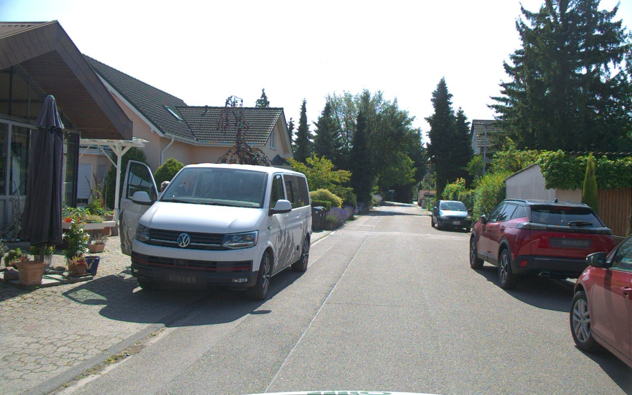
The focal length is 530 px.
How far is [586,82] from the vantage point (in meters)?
36.8

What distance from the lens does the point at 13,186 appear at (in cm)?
1259

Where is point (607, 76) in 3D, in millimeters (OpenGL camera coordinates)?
(19242, 7546, -35676)

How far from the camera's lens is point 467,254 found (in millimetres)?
14321

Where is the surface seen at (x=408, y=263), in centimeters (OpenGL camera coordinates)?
(189, -142, -1151)

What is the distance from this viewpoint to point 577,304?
5908mm

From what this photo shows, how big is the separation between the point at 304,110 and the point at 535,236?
3924cm

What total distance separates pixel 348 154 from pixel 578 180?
1409 inches

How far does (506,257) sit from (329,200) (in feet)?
62.6

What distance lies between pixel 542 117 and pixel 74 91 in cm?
3326

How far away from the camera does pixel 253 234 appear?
710 cm

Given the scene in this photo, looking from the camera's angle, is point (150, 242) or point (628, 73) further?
point (628, 73)

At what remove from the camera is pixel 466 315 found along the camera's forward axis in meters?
6.70

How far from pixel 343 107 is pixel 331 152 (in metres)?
8.13

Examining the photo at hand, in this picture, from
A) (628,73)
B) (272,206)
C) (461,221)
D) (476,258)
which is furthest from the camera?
(628,73)

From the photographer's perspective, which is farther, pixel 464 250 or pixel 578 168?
pixel 464 250

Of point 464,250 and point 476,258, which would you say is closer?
point 476,258

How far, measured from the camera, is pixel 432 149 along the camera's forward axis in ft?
171

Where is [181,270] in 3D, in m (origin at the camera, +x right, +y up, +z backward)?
(-1.83, -0.96, -6.98)

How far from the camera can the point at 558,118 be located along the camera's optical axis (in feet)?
120

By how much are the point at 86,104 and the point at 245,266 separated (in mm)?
8703

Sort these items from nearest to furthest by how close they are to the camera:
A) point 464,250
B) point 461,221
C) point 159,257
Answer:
point 159,257 < point 464,250 < point 461,221

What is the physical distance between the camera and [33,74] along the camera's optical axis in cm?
1272
